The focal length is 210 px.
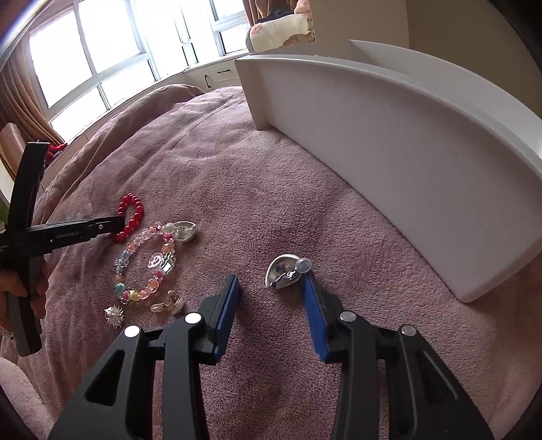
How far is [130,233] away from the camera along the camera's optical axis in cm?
18.9

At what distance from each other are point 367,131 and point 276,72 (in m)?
0.096

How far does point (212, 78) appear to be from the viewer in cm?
135.5

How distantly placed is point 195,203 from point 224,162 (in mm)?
54

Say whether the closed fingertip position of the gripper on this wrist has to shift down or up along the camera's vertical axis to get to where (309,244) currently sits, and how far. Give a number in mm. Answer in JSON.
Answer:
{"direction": "up", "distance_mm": 25}

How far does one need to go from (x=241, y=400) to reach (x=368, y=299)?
0.291 ft

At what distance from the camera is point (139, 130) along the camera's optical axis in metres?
0.355

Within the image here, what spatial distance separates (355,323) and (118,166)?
15.36 inches

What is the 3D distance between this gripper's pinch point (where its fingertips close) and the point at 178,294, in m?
0.070

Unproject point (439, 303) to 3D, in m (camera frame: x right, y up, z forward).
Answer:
(0.096, -0.044, 0.083)

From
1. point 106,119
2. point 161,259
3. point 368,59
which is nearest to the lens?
point 161,259

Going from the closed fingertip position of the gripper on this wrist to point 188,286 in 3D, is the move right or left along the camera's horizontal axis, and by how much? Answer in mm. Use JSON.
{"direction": "left", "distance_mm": 60}

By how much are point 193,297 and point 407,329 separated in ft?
0.414

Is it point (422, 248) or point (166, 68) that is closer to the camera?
point (422, 248)

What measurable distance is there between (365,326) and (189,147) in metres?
0.287

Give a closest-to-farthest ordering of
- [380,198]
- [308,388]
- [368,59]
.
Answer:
1. [308,388]
2. [380,198]
3. [368,59]

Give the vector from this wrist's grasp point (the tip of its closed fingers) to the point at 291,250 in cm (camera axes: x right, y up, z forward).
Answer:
(1.2, 2.1, 0.1)

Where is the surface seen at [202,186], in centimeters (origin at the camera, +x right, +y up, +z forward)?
(-6.8, 3.9, 19.4)

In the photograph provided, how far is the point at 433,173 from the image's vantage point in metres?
0.070

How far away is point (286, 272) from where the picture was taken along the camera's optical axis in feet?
0.383

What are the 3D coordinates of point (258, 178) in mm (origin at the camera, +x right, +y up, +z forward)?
(-11, 42, 181)

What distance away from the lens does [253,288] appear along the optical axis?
0.400ft

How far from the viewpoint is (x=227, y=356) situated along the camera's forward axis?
9.9 centimetres

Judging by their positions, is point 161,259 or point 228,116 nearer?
point 161,259

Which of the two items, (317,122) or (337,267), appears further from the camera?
(317,122)

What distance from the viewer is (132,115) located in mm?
394

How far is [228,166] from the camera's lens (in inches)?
7.96
